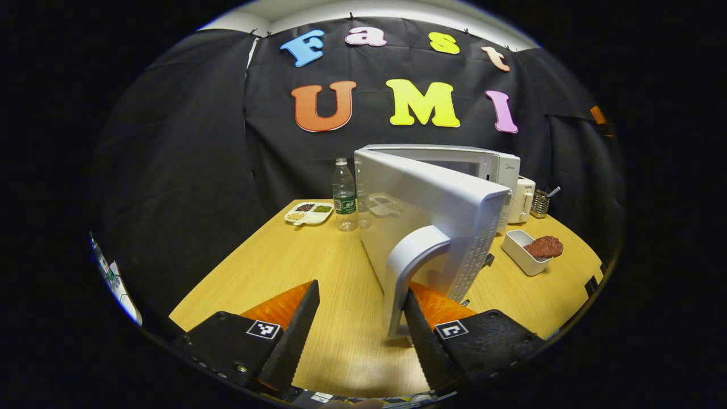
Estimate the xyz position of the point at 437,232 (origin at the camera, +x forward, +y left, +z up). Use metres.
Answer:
(0.119, -0.052, -0.019)

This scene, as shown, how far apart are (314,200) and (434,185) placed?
0.69 metres

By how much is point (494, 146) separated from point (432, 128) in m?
0.36

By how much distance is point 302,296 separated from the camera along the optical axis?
0.366ft

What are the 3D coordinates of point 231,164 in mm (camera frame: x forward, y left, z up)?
(630, 580, 221)

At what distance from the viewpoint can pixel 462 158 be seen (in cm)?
34.6

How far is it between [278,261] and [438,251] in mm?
368

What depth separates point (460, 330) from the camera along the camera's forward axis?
0.199 ft

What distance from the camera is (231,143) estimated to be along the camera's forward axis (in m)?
0.61

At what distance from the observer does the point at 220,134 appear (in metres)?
0.54

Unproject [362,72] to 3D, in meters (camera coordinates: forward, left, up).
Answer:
(0.624, 0.000, 0.718)

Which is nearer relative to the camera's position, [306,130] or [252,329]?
[252,329]

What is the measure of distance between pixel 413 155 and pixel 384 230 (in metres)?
0.21

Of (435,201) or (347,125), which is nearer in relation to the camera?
(435,201)

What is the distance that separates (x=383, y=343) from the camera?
0.18 meters

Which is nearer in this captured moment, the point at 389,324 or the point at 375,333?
the point at 389,324

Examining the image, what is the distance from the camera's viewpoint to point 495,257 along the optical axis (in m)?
0.32

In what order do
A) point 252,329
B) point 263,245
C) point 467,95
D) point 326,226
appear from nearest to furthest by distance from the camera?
point 252,329, point 263,245, point 326,226, point 467,95

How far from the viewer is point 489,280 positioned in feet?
0.86

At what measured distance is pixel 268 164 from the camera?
753mm

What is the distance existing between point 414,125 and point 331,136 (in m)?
0.37

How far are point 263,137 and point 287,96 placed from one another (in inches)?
9.76

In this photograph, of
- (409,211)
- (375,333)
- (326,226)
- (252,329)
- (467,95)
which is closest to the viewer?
(252,329)
